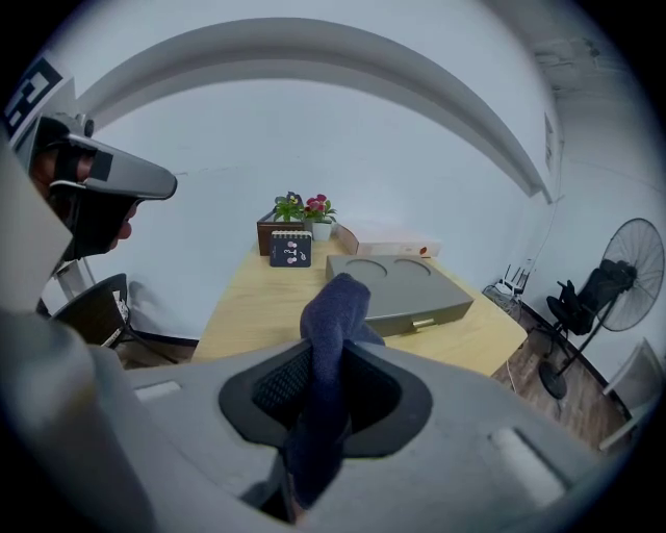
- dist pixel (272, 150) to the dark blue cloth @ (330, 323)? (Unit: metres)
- 0.595 m
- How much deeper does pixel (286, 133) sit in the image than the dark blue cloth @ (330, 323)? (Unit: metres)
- 0.342 m
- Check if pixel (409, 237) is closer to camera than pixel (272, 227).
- Nope
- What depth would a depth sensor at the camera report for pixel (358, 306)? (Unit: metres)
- 0.104 m
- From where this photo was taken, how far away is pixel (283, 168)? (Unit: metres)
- 0.490 m
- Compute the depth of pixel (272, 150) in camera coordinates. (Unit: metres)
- 0.454 m
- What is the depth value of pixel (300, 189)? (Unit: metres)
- 0.536 m
